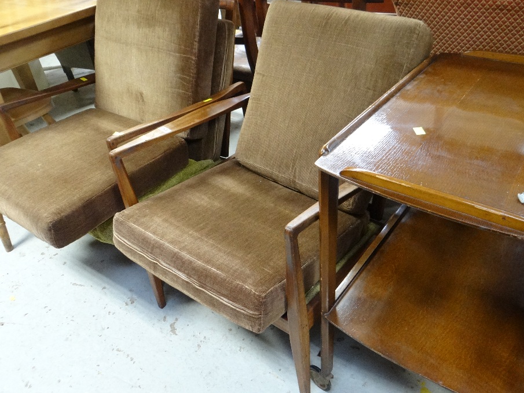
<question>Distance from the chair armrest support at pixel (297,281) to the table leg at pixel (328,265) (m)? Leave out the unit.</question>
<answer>0.08</answer>
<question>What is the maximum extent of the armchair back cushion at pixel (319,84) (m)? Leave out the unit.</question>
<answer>0.58</answer>
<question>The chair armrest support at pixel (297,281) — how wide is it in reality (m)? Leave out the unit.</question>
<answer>0.04</answer>
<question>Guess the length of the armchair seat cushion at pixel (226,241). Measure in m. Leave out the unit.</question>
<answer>0.63</answer>
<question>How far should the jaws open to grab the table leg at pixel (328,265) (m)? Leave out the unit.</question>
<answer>0.03</answer>
